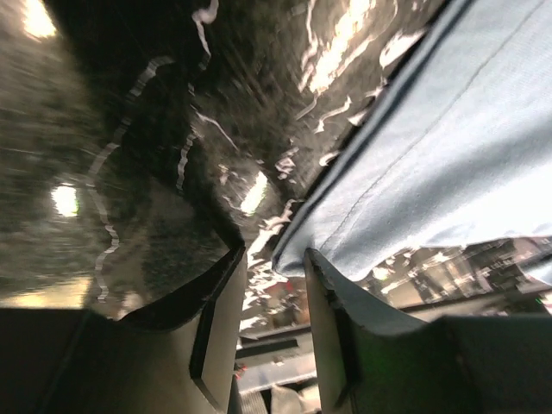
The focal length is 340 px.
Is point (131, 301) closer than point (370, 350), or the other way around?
point (370, 350)

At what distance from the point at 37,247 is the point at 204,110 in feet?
0.25

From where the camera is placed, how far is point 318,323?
0.370ft

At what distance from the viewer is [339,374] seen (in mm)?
77

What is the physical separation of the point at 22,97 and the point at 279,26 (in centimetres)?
5.3

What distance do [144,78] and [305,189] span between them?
67mm

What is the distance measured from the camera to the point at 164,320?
6.7 centimetres

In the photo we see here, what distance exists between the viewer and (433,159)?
11.7cm

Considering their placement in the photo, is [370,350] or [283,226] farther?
[283,226]

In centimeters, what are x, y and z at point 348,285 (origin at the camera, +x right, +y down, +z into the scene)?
(2.0, 2.2, 9.7)

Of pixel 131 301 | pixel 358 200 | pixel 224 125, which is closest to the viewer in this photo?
pixel 224 125

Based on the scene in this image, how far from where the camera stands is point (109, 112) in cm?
7.4

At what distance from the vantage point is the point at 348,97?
0.292 feet

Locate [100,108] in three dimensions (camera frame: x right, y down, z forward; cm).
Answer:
(-3.8, -2.2, 7.2)

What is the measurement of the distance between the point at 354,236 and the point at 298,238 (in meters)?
0.03

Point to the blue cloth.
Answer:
(414, 146)

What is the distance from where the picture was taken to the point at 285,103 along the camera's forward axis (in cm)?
8.5

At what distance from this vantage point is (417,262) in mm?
244
